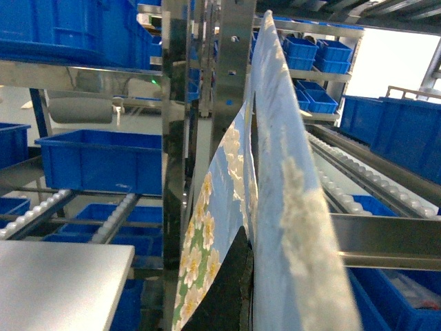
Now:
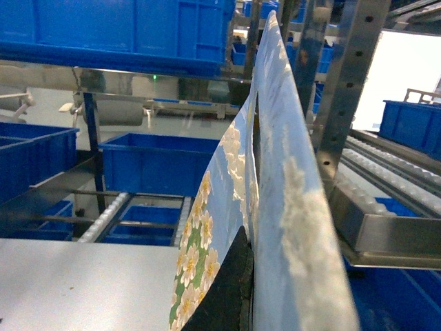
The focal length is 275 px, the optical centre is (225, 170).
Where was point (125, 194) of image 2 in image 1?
[64, 191]
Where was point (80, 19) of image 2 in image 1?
out of view
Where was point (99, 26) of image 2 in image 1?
out of view
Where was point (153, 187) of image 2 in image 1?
[94, 184]
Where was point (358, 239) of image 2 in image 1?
hidden
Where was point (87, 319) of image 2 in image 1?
out of view
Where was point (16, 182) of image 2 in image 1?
out of view
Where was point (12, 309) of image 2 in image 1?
out of view
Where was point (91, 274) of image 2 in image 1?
out of view
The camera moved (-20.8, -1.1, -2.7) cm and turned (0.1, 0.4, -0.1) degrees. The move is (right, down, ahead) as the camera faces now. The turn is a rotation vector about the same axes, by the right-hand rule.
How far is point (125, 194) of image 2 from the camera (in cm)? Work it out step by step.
Same point in image 1: (64, 191)
Lens distortion: small
Corrected for the turn = (64, 191) rotated by (-0.1, -0.4, 0.1) degrees = (61, 191)
Parallax in x = 61 - 125 = -64 px
Pixels from centre = 61 - 225 = -164 px
Depth = (focal length * move right - pixels from centre * move ahead) / parallax = (275 * (-20.8) - (-164) * (-2.7)) / (-64) = (-5720 - 442.8) / (-64) = -6162.8 / (-64) = 96.3 cm
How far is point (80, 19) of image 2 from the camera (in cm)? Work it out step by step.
Same point in image 1: out of view, so can't triangulate
Estimated depth ~ 39.3 cm
